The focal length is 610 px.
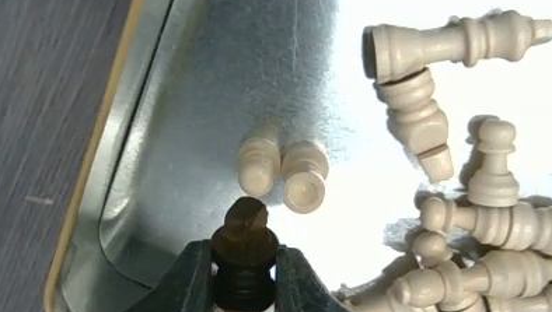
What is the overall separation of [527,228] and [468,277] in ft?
0.079

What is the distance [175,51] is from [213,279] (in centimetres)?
9.8

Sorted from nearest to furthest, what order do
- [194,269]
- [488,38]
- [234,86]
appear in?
1. [194,269]
2. [488,38]
3. [234,86]

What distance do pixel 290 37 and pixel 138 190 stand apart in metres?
0.077

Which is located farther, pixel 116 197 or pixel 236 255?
pixel 116 197

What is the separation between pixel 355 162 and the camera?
0.689ft

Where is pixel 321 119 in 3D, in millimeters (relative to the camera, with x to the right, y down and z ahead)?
(15, -12, 207)

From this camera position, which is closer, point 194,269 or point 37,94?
point 194,269

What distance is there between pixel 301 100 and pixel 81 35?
7.9 cm

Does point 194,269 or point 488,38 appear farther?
point 488,38

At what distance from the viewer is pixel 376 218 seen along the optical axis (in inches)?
8.45

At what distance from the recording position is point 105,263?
0.222 m

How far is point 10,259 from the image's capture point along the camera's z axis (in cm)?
23.4

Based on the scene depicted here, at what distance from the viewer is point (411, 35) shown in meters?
0.185

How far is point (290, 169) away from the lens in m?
0.199

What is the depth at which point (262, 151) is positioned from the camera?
0.199 metres

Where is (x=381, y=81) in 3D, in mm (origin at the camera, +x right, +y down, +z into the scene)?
(32, -23, 189)

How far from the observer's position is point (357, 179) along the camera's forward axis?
21.2 centimetres

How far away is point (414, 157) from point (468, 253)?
0.038 meters

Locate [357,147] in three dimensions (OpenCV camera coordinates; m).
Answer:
(0.028, -0.003, 0.209)

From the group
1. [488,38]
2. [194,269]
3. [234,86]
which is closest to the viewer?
[194,269]

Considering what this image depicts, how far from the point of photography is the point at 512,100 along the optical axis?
20.2 cm

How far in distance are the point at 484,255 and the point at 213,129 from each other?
0.333 feet
